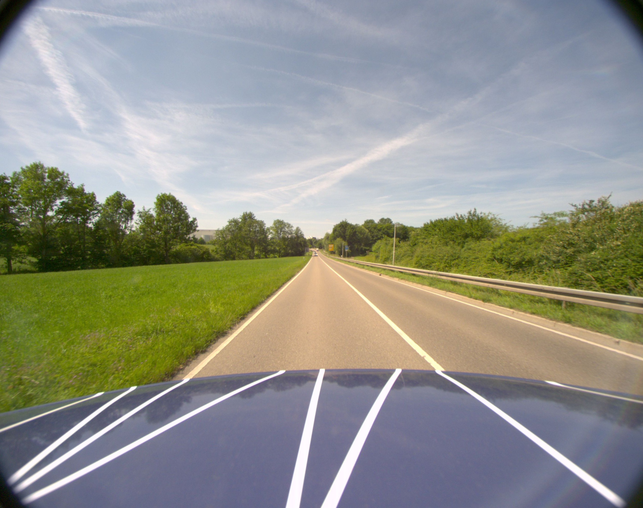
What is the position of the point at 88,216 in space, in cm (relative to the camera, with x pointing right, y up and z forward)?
(-3877, 666, 3730)

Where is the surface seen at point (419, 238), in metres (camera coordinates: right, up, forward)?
(9.99, 1.86, 23.22)

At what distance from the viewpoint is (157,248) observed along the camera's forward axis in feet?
175

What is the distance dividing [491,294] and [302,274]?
1392 centimetres

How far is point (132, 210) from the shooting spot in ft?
153

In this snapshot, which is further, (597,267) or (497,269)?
(497,269)

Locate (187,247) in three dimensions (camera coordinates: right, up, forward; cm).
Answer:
(-3633, 231, 6058)

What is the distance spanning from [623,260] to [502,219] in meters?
17.5

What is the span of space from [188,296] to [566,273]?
1558 centimetres

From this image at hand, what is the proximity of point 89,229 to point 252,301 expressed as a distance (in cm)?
5577

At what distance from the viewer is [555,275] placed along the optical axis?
31.0 ft

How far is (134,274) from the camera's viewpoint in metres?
23.4

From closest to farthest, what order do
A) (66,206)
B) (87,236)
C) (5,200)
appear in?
(5,200), (66,206), (87,236)

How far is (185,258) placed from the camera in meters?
57.3

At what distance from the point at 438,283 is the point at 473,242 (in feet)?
35.1

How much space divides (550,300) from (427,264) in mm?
14474

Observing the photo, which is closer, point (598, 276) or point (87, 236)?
point (598, 276)

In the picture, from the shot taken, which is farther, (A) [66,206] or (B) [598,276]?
(A) [66,206]

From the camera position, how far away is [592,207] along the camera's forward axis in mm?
10208

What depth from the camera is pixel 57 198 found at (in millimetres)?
37705

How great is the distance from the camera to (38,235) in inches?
1435

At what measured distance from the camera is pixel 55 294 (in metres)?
10.8

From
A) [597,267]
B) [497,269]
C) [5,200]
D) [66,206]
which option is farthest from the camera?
[66,206]
